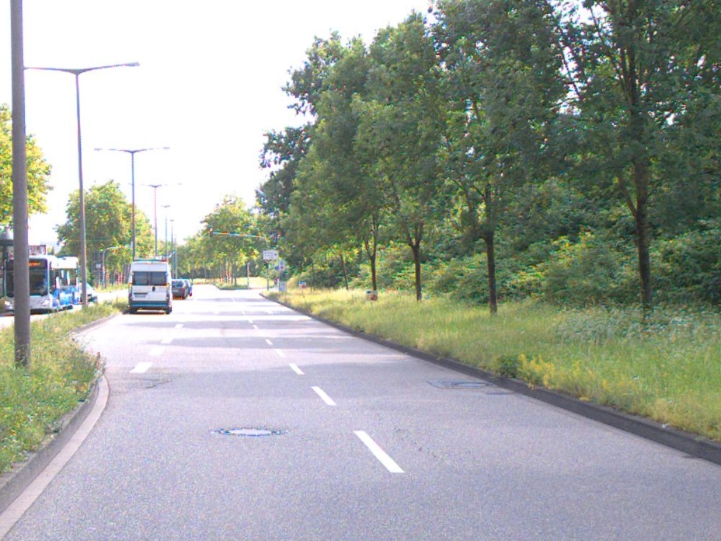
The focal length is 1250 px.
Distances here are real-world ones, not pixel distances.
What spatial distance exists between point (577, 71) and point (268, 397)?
11.2 meters

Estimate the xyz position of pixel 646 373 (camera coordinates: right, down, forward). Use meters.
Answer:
(3.63, 1.25, 16.43)

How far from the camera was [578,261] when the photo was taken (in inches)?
1586

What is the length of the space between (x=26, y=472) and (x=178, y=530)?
1.92 metres

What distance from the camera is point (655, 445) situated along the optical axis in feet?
42.6

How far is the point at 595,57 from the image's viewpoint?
25.6 m

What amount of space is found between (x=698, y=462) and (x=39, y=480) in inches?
234

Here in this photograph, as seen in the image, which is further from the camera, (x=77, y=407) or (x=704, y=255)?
(x=704, y=255)

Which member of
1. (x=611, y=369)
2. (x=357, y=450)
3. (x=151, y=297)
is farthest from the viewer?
(x=151, y=297)

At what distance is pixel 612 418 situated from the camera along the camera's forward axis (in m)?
15.1

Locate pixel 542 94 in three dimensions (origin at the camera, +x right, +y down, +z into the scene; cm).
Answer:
(366, -339, 2581)

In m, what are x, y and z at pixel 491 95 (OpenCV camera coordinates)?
(2.82, -3.60, 27.61)

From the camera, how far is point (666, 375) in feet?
53.0

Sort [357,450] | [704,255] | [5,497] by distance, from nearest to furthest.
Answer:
1. [5,497]
2. [357,450]
3. [704,255]

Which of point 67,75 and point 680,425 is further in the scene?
point 67,75

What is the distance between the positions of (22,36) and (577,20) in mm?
11299

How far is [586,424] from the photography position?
48.6 feet

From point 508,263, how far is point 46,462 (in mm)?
40652

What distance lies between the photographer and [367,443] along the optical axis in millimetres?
12623

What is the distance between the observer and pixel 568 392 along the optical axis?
1685 cm

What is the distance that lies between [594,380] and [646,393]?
6.07 feet

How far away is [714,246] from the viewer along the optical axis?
31129 millimetres

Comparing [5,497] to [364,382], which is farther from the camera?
[364,382]
